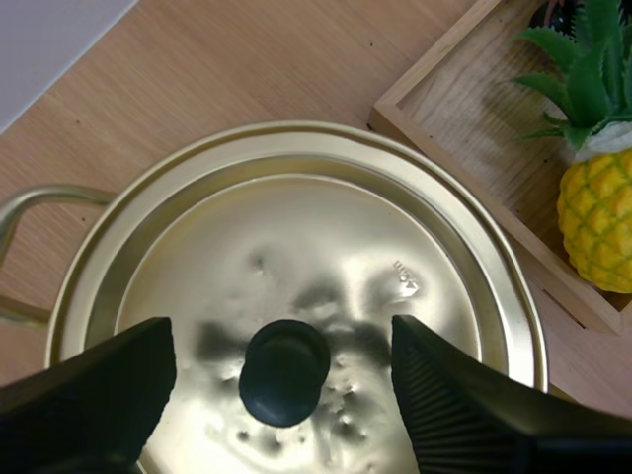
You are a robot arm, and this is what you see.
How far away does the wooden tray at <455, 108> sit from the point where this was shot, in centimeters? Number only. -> 20.3
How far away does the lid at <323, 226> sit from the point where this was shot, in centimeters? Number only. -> 13.9
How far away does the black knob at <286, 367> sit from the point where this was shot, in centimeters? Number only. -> 10.5
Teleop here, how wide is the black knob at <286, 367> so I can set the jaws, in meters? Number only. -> 0.023
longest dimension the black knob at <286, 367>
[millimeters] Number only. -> 32
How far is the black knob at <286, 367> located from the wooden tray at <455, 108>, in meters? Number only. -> 0.165
